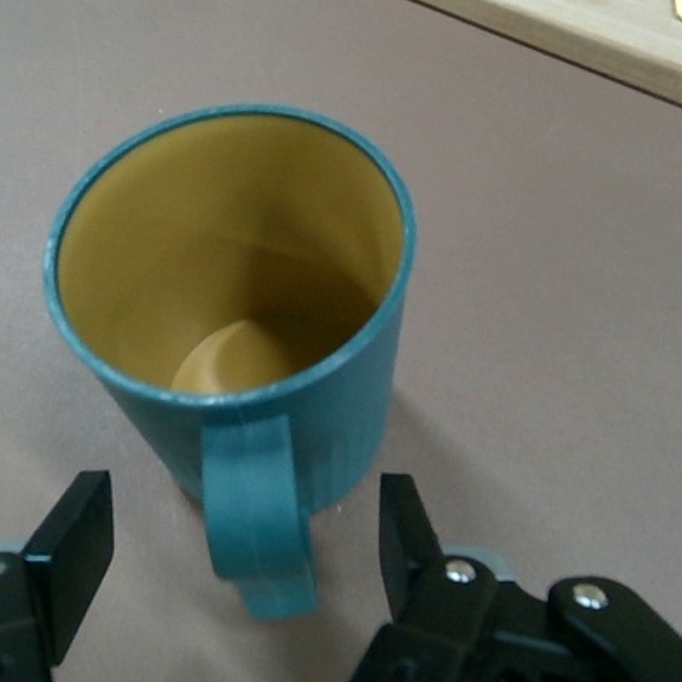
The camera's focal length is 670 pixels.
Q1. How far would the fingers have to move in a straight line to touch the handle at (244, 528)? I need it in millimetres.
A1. 44

